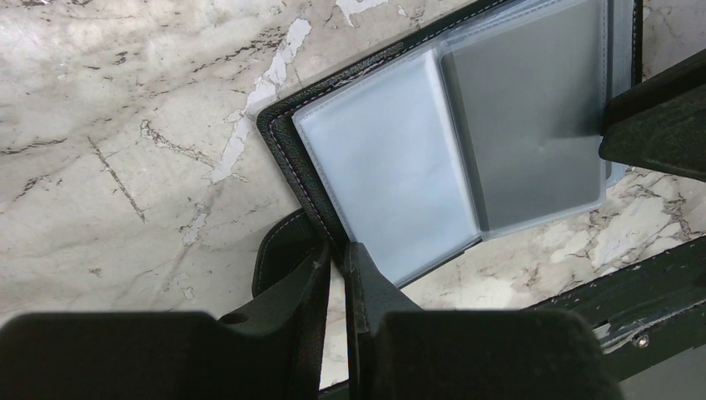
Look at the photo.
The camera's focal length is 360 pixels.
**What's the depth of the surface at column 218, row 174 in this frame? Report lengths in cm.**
12.9cm

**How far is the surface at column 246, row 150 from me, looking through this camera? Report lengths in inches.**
5.1in

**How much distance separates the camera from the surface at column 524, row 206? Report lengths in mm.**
171mm

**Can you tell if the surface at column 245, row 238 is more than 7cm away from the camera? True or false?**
true

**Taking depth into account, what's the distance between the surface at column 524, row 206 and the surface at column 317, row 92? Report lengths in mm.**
111mm

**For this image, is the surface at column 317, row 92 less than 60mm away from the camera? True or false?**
false

